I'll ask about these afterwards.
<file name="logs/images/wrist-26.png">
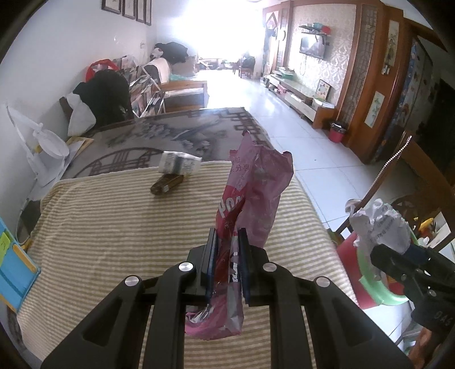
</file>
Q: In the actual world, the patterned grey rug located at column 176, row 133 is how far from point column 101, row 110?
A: Roughly 0.492 m in a straight line.
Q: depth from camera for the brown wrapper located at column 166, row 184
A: Around 0.336 m.
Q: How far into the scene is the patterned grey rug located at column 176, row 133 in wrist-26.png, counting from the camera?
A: 0.529 m from the camera.
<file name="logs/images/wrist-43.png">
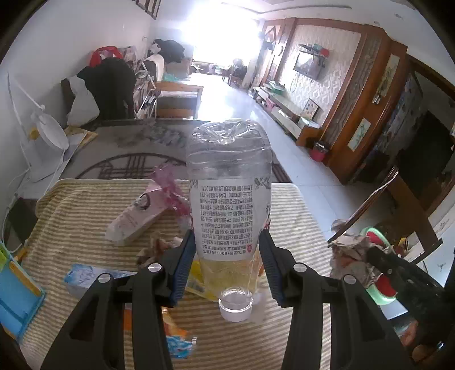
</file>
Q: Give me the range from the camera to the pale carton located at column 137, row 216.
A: That's 0.267 m.
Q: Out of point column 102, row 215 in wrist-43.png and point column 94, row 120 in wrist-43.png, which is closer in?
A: Point column 102, row 215 in wrist-43.png is the nearer one.
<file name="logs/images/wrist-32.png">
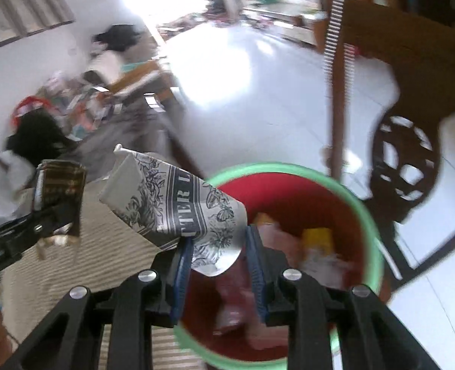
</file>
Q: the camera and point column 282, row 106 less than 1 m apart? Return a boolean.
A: false
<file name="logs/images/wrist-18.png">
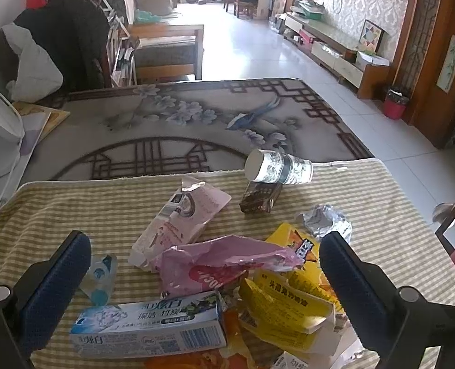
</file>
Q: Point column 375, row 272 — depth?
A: About 0.081 m from the camera.
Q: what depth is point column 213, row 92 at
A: Close to 0.679 m.
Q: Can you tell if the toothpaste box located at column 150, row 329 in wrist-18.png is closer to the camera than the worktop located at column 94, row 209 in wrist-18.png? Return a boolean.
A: true
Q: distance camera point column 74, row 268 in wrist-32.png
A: Close to 0.365 m.
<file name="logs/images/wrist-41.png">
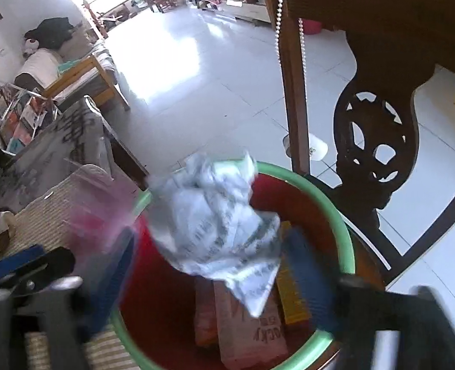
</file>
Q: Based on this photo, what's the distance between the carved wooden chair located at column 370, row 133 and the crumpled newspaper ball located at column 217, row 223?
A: My estimate is 0.342 m.
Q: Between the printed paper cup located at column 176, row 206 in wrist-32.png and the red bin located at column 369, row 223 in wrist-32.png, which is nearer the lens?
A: Going with the printed paper cup.
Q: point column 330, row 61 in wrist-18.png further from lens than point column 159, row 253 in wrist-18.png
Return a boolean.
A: true
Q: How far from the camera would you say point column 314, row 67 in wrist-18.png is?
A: The depth is 2.868 m.
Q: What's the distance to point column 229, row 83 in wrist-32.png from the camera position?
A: It's roughly 2.167 m from the lens.
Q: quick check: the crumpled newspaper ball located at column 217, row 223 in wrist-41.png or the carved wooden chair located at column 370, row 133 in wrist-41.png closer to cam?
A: The crumpled newspaper ball.
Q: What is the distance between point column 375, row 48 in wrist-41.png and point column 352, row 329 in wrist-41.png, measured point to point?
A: Around 0.331 m, point to point.
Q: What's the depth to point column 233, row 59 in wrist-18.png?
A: 2.800 m from the camera.
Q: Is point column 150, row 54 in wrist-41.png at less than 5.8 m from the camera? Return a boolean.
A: true
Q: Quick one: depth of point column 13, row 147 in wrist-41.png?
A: Point column 13, row 147 in wrist-41.png sits about 1.066 m away.
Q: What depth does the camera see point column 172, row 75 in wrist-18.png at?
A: Roughly 1.986 m.
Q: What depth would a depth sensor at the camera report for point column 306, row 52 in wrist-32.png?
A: Depth: 2.081 m.
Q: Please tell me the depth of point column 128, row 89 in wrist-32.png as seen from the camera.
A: I'd say 1.907 m.
